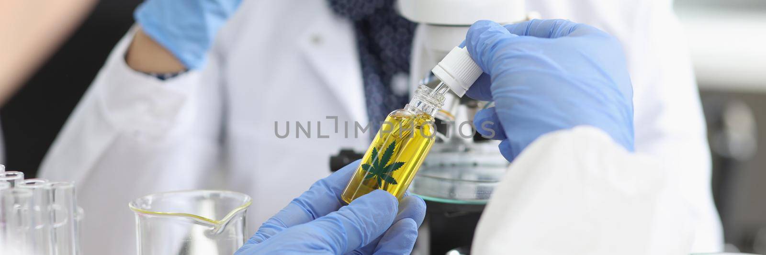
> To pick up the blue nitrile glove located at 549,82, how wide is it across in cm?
9.3
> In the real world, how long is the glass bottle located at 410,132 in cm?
11.8
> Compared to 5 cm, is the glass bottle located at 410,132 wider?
No.
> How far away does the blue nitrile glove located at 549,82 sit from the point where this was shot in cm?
48.5
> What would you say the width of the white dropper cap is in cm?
2.4
